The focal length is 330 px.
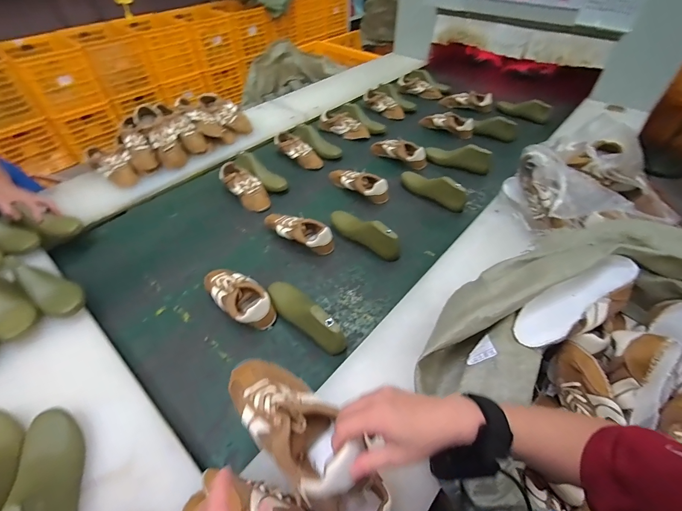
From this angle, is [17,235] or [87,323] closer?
[87,323]

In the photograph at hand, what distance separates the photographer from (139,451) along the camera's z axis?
0.533 m

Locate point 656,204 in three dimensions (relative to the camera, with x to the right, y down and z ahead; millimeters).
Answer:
(704, -113, 727)

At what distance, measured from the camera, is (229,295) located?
72.8 centimetres

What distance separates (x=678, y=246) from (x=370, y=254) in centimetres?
62.6

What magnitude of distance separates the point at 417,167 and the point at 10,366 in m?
1.186

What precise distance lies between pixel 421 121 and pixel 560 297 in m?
1.072

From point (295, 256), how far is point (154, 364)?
0.405 m

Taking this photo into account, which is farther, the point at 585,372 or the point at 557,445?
the point at 585,372

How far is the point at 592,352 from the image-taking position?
556 mm

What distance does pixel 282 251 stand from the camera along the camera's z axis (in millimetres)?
897

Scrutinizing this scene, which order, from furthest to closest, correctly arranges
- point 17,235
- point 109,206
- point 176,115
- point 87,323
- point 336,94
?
1. point 336,94
2. point 176,115
3. point 109,206
4. point 17,235
5. point 87,323

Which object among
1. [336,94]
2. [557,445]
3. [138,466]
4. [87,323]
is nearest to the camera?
[557,445]

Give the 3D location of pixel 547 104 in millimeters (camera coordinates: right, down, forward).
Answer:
(867, -635, 1366)

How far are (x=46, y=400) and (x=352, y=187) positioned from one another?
2.867 feet

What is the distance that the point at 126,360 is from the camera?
2.278 ft

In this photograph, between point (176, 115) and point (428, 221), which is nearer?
point (428, 221)

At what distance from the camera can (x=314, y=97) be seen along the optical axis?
4.999 feet

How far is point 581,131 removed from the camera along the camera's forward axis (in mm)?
942

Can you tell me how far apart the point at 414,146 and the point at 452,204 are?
0.321 m

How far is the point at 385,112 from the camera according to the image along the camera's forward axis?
58.73 inches

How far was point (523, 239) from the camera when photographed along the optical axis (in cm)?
82.1

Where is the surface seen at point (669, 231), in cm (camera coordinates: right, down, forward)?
(62.6, -4.5, 62.0)
